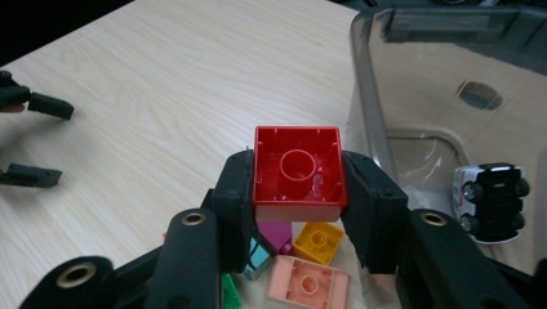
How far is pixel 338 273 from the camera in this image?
0.696 ft

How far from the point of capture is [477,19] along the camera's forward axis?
22.1 cm

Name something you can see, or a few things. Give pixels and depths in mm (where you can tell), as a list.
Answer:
- square building block (298, 173)
- toy car (490, 200): 217 mm

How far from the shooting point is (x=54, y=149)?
315mm

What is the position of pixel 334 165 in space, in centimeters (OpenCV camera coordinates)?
(2.2, 0.4, 9.8)

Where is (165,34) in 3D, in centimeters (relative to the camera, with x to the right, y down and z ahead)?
(-16.7, -18.8, 43.5)

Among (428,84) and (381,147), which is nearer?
(381,147)

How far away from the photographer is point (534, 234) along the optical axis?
0.242 meters

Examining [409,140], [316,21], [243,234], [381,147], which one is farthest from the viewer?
[316,21]

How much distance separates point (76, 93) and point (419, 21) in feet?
1.324

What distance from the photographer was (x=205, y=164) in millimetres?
296

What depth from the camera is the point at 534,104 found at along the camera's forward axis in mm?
267

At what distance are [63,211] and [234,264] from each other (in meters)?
0.275

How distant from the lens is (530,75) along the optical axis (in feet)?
0.791

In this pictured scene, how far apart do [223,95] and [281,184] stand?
0.912ft

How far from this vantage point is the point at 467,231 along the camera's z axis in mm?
225

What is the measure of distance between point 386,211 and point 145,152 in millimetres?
292

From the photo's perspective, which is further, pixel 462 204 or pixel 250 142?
pixel 250 142
